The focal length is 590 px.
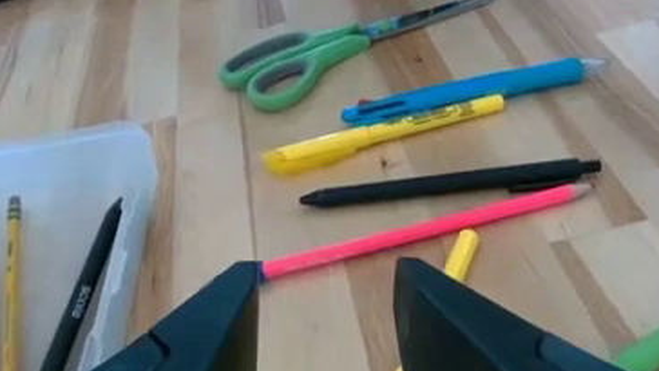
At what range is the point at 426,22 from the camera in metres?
0.41

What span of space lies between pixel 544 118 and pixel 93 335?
0.820ft

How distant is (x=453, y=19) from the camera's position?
0.41 metres

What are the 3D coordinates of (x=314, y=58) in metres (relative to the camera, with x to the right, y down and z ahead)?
(-0.011, -0.084, 0.390)

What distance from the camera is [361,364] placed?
24.5 cm

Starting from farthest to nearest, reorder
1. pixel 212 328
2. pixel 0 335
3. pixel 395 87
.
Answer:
pixel 395 87 > pixel 0 335 > pixel 212 328

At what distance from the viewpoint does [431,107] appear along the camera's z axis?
337 mm

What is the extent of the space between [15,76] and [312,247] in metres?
0.34

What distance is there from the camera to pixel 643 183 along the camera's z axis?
0.928 ft

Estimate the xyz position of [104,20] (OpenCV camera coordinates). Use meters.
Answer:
(-0.206, -0.151, 0.519)

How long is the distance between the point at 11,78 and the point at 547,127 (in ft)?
1.38

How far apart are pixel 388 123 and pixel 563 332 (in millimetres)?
143

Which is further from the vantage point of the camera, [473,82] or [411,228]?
[473,82]

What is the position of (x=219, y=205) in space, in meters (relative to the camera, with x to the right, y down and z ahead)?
(-0.062, 0.011, 0.325)

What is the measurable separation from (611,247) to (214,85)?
0.873 ft

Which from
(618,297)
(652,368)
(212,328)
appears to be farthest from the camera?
(618,297)

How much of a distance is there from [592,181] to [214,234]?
0.19m

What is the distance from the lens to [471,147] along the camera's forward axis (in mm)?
319

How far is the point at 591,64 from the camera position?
1.121ft

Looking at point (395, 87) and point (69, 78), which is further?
point (69, 78)

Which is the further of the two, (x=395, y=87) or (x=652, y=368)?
(x=395, y=87)

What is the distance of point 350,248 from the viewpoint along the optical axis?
0.28m

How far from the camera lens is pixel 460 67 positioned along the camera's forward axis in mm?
368
